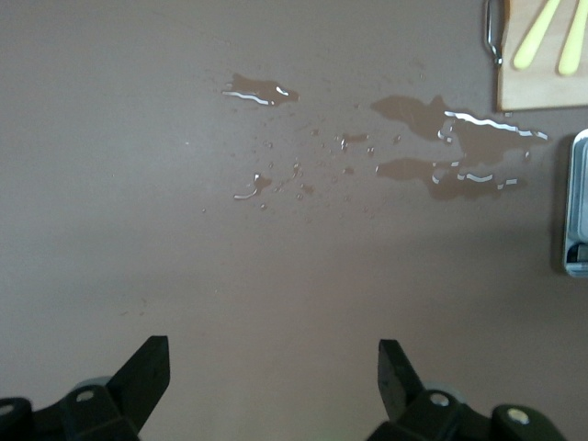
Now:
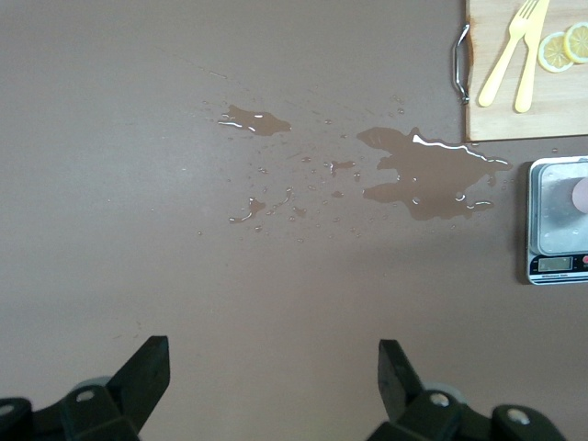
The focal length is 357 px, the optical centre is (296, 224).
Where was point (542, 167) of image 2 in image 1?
[586, 141]
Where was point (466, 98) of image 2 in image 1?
[498, 60]
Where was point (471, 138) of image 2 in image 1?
[503, 106]
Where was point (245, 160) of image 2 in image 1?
[250, 133]
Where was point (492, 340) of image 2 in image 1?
[520, 335]
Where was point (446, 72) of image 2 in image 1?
[477, 30]
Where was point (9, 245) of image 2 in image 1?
[19, 220]
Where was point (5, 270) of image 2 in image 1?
[17, 244]
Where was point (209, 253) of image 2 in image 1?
[212, 231]
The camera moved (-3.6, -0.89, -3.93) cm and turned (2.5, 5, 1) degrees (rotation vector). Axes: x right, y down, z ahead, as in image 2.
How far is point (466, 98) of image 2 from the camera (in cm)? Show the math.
In image 1: (498, 60)
Lens distortion: small
With the camera's turn undone = (498, 60) rotated by (-2.5, -5, -1) degrees = (453, 82)
Shift in y = 82 - 98 = -16 px
Pixels from centre = 82 - 224 = -142 px
Depth = (focal length · move down - pixels from centre · move ahead) / shift = (357 · (-0.89) - (-142) · (-3.93)) / (-16) = (-317.73 - 558.06) / (-16) = -875.79 / (-16) = 54.7 cm
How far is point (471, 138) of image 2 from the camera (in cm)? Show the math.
In image 1: (503, 106)
Lens distortion: small
With the camera's turn undone = (503, 106) rotated by (-2.5, -5, -1) degrees = (459, 125)
Shift in y = 125 - 138 = -13 px
Pixels from centre = 125 - 224 = -99 px
Depth = (focal length · move down - pixels from centre · move ahead) / shift = (357 · (-0.89) - (-99) · (-3.93)) / (-13) = (-317.73 - 389.07) / (-13) = -706.8 / (-13) = 54.4 cm
